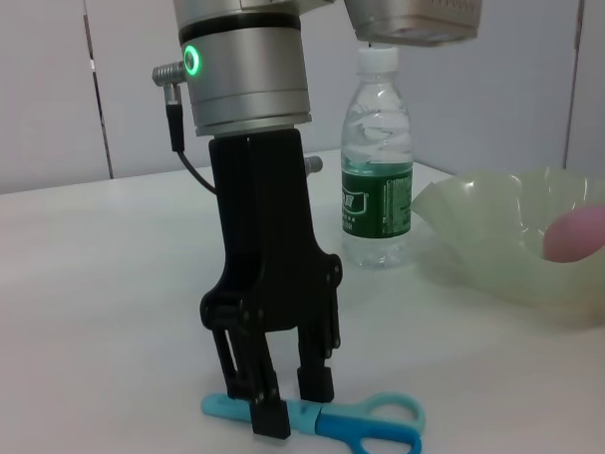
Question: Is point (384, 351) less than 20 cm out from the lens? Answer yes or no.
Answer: no

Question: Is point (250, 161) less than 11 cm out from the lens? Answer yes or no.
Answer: no

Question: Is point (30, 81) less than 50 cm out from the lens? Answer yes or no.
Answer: no

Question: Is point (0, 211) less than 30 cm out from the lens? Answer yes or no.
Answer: no

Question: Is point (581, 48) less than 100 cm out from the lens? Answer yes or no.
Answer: yes

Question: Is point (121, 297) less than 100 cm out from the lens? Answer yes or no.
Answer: yes

